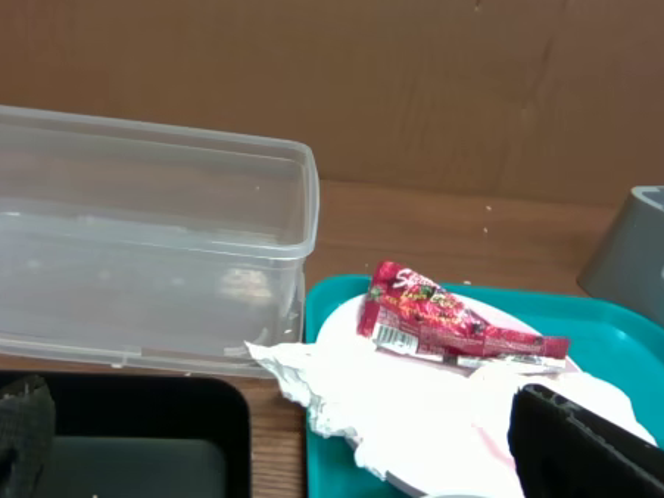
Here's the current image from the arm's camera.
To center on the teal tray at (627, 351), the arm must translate right.
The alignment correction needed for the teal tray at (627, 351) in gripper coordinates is 27.8 cm right and 18.1 cm down.
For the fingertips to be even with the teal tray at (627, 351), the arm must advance 23.2 cm.
